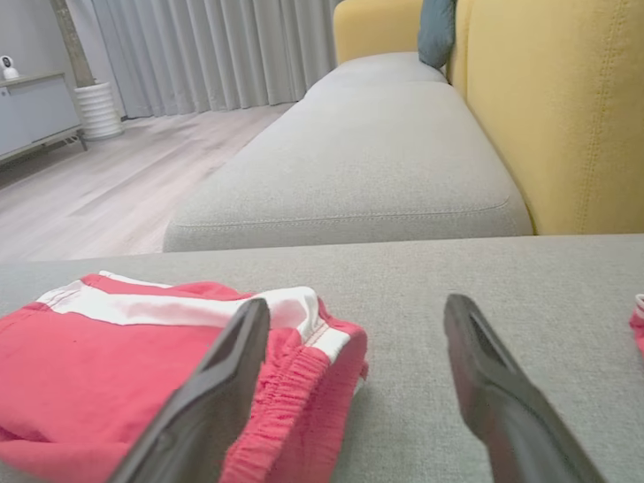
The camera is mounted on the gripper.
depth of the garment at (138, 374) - 25.3 cm.
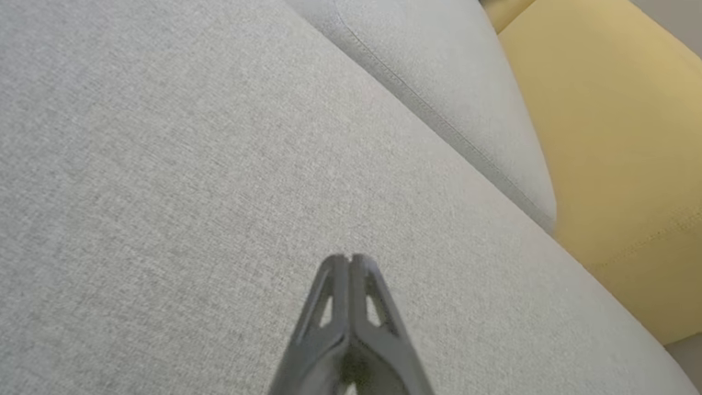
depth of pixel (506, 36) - 153.6 cm.
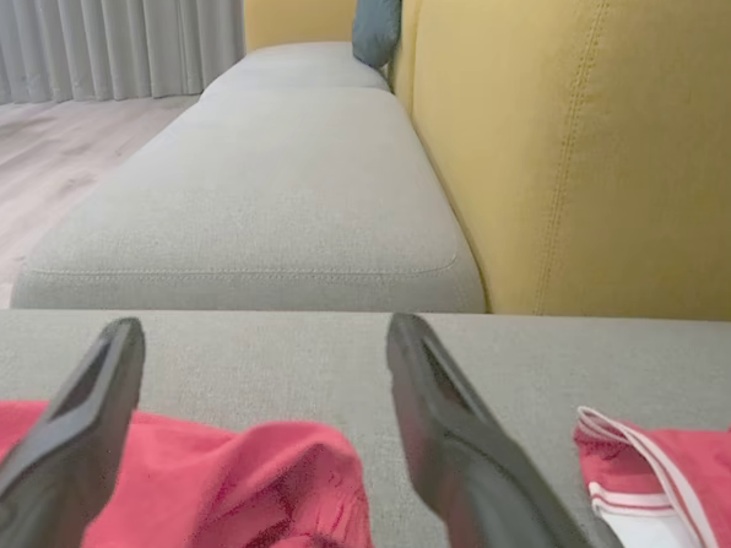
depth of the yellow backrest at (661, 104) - 53.4 cm.
